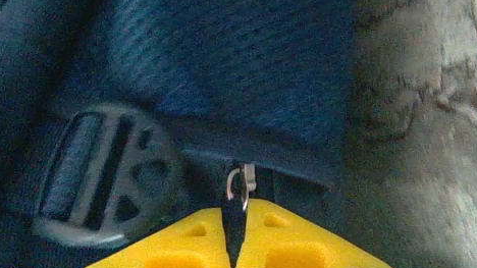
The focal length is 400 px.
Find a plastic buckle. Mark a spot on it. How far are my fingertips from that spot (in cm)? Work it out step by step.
Where the fingertips would meet: pixel (232, 229), depth ≈ 9.4 cm
Plastic buckle: pixel (131, 167), depth ≈ 9.5 cm
Forward = object depth − fingertip depth = 9.5 − 9.4 = 0.1 cm
Right of the fingertips ≈ -2.4 cm
Down from the fingertips ≈ -1.4 cm
Straight-line distance = √(forward² + right² + down²) = √(0.1² + (-2.4)² + (-1.4)²) = 2.8 cm
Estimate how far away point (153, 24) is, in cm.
9.5
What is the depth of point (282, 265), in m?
0.072
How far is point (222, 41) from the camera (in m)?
0.099
